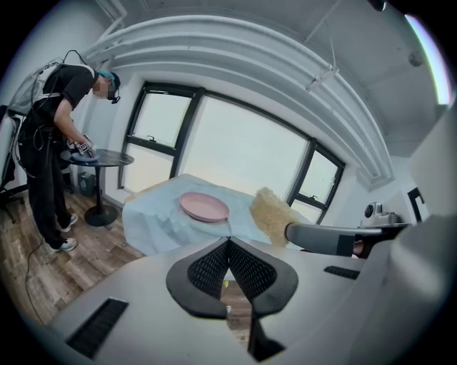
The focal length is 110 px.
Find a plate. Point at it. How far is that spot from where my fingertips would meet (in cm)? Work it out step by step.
Where the fingertips would meet: at (235, 232), depth ≈ 11.0 cm
Plate: at (203, 206), depth ≈ 53.6 cm
Ahead = object depth - fingertip depth = 53.6 - 11.0 = 42.6 cm
Right of the fingertips ≈ -13.4 cm
Down from the fingertips ≈ 6.7 cm
Straight-line distance = √(ahead² + right² + down²) = √(42.6² + (-13.4)² + 6.7²) = 45.2 cm
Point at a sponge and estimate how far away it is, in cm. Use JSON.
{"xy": [274, 215], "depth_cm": 13.9}
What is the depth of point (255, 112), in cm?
120.6
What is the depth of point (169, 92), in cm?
107.2
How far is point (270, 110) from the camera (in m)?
1.131
